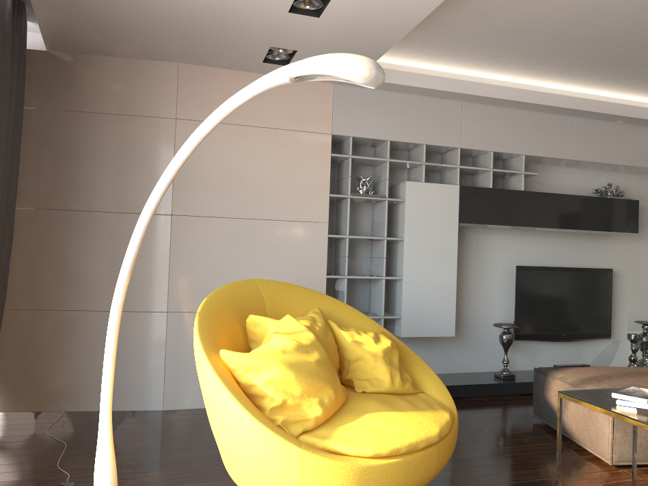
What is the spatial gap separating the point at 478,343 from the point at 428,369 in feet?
7.14

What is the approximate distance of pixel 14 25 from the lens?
3838 millimetres

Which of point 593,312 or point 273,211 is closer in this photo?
point 273,211

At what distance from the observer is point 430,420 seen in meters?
2.79

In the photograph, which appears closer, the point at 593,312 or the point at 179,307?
the point at 179,307

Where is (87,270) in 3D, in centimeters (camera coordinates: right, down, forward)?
(-164, 19, 440)

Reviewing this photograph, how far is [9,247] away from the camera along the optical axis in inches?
160

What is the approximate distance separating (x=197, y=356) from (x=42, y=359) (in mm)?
2334

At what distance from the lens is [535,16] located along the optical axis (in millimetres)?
3640

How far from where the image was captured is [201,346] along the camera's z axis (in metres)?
2.54

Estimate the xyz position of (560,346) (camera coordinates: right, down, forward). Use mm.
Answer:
(2313, 1019, 5687)

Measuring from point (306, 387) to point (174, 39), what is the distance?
8.36ft

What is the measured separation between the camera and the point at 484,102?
16.6 feet

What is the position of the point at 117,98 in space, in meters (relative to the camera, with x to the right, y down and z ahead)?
(-1.45, -1.03, 4.44)

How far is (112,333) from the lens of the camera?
2.60 meters

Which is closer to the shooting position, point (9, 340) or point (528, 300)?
point (9, 340)

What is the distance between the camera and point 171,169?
238 cm

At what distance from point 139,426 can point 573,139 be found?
426cm

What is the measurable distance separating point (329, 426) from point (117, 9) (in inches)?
103

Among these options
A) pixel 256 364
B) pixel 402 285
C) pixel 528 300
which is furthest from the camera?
pixel 528 300

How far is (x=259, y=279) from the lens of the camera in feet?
11.0

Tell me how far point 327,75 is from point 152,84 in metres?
2.84

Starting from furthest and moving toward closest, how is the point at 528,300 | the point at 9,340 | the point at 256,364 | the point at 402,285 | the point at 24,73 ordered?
the point at 528,300, the point at 402,285, the point at 9,340, the point at 24,73, the point at 256,364
